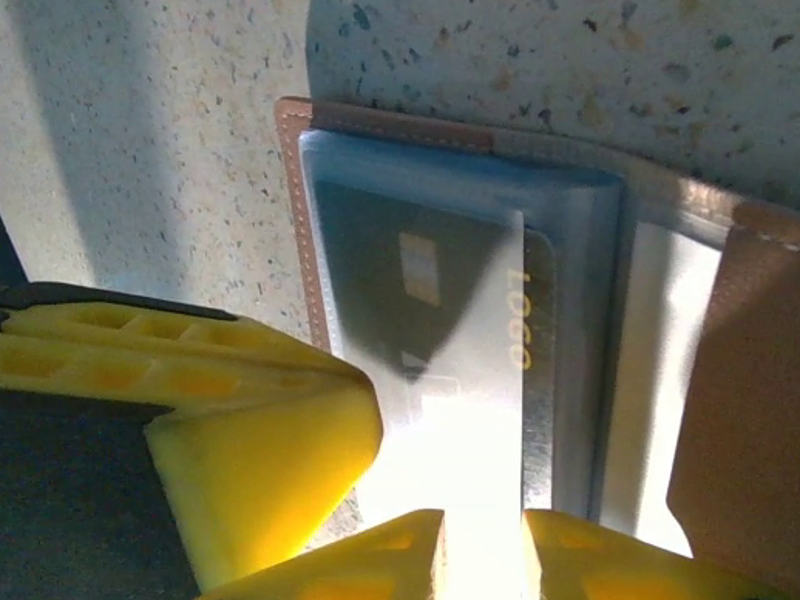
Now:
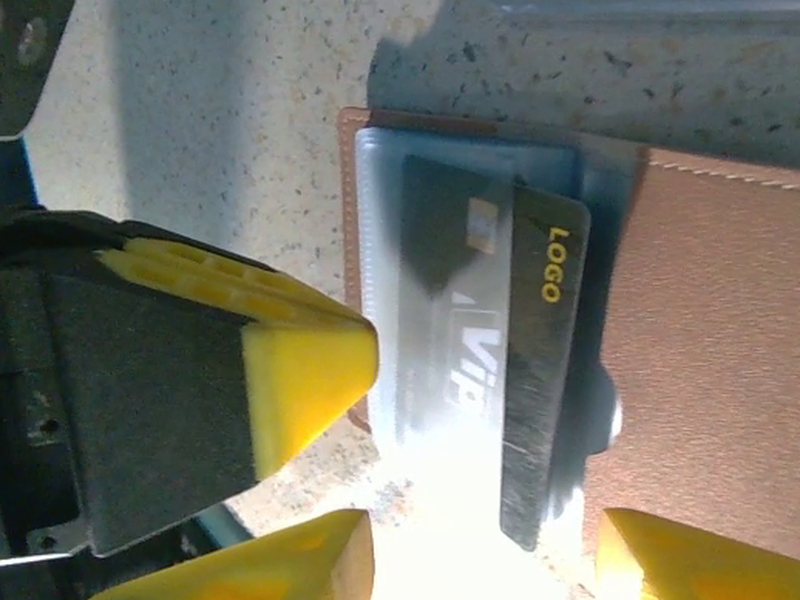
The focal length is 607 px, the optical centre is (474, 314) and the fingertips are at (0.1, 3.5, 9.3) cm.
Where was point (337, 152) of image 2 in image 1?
[253, 169]
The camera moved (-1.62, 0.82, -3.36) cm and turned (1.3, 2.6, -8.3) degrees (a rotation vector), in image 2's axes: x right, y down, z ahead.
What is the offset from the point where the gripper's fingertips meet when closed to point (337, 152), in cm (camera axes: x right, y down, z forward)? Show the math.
Same point in image 1: (253, 169)
Lens distortion: small
Corrected for the turn = (253, 169) rotated by (-1.3, -2.6, 8.3) degrees = (245, 148)
Parallax in x = 245 - 337 = -92 px
Pixels from centre = 245 - 474 = -229 px
Depth = (focal length * move right - pixels from centre * move ahead) / parallax = (607 * (-1.62) - (-229) * (-3.36)) / (-92) = (-983.34 - 769.44) / (-92) = -1752.78 / (-92) = 19.1 cm
Right of the camera = (x - centre x) * depth / focal length = (337 - 474) * 19.1 / 607 = -4.3 cm
Down from the camera = (y - centre y) * depth / focal length = (152 - 314) * 19.1 / 607 = -5.1 cm
From the fingertips = (right, down, depth) - fingertips = (-4.3, -5.1, 19.1) - (0.1, 3.5, 9.3) = (-4.4, -8.6, 9.8) cm
Between the fingers? no
